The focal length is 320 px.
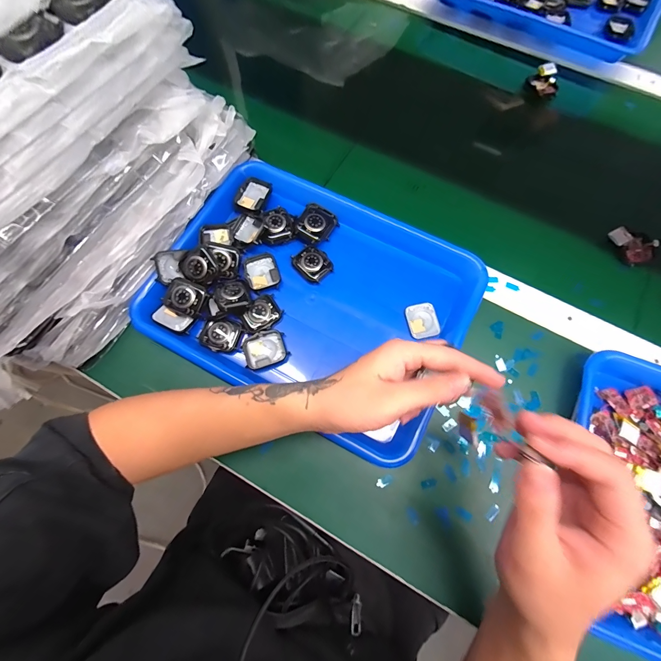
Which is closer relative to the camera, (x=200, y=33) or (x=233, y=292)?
(x=233, y=292)

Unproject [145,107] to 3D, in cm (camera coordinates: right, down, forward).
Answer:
(-17.3, -20.9, 29.6)

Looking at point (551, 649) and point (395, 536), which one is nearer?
point (551, 649)

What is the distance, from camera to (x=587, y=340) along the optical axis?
1.132ft

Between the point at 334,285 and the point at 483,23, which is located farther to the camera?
the point at 483,23

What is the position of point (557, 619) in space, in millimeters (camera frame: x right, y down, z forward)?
(128, 163, 178)

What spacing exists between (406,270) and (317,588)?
38.4 cm

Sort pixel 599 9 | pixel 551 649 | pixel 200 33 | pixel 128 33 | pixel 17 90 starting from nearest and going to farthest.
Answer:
1. pixel 551 649
2. pixel 17 90
3. pixel 128 33
4. pixel 599 9
5. pixel 200 33

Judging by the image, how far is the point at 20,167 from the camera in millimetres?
236

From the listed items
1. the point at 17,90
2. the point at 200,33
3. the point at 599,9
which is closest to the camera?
the point at 17,90

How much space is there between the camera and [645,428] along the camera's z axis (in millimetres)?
313

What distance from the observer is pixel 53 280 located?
292mm

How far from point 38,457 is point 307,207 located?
0.350 meters

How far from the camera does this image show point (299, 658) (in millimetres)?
310

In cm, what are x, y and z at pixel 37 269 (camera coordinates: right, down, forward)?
(-26.3, -5.4, 28.4)

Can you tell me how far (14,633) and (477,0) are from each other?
0.872 metres

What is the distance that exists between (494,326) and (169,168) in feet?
1.278

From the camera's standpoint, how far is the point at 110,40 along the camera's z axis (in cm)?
24.0

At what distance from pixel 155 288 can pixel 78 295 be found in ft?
0.225

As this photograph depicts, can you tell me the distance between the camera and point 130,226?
0.321 meters

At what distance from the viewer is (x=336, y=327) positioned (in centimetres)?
36.4

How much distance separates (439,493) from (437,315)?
18.6 centimetres

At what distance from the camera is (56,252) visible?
290mm
